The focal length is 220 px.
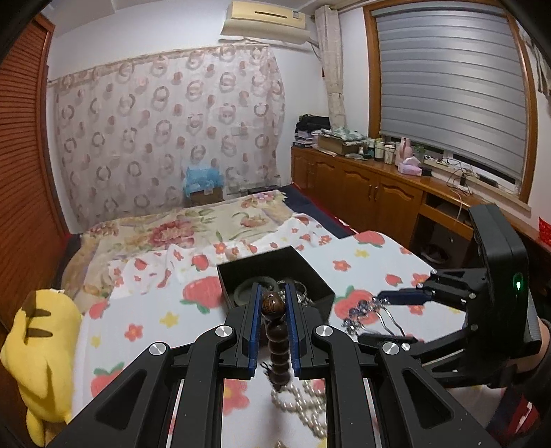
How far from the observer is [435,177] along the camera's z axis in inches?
51.57

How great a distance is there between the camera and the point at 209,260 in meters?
0.822

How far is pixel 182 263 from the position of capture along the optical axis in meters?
0.812

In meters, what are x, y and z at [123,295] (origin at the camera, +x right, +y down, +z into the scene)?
(-0.526, 0.241, 0.583)

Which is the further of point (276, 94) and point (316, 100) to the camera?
point (316, 100)

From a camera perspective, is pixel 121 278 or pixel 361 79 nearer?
pixel 121 278

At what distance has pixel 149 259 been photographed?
2.724 ft

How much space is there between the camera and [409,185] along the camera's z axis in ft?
3.833

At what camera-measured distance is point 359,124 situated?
1869 mm

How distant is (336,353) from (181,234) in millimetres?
1127

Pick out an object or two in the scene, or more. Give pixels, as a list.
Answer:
- window blind (450, 91)
- wooden bead bracelet (276, 334)
- small green light (517, 285)

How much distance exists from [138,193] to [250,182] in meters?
1.139

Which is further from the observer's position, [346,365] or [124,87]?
[124,87]

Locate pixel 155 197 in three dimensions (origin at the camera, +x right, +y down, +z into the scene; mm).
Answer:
(-1146, -269, 1842)

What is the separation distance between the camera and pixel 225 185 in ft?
6.983

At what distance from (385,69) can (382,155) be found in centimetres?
87.6

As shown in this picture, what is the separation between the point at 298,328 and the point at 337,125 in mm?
2244

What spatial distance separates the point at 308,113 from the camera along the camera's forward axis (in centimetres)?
218.6
